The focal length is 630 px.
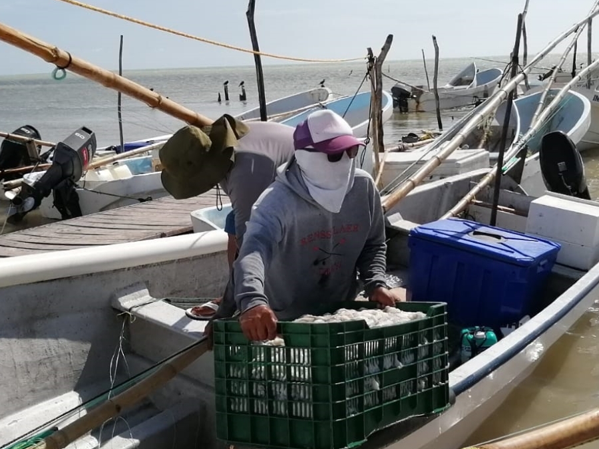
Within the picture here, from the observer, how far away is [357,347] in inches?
87.4

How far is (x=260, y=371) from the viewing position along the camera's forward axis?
7.53ft

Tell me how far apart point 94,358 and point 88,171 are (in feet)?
22.4

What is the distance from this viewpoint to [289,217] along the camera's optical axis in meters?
2.58

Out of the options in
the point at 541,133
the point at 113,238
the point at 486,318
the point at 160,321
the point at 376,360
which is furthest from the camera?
the point at 541,133

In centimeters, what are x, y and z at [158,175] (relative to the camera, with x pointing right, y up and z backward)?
(-221, 76, -980)

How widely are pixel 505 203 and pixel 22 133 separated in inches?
356

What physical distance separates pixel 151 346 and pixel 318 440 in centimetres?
180

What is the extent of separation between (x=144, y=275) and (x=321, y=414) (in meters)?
2.02

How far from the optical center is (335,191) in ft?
8.56

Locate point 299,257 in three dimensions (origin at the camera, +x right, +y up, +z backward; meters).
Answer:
(0.00, -0.14, -2.74)

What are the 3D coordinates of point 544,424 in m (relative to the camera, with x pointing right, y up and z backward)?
(1.47, -1.20, -3.81)

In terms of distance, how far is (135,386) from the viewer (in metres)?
2.71

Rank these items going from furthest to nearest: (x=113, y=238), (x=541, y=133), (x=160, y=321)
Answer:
1. (x=541, y=133)
2. (x=113, y=238)
3. (x=160, y=321)

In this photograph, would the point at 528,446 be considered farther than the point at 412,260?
No

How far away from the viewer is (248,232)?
2538mm

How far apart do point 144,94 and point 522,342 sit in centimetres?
266

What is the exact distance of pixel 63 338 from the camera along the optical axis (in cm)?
354

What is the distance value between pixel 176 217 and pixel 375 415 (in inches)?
191

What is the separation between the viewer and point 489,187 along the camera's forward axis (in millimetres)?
6272

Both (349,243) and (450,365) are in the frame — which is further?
(450,365)

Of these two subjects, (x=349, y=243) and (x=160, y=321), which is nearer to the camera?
(x=349, y=243)

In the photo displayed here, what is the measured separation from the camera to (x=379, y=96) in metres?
7.16
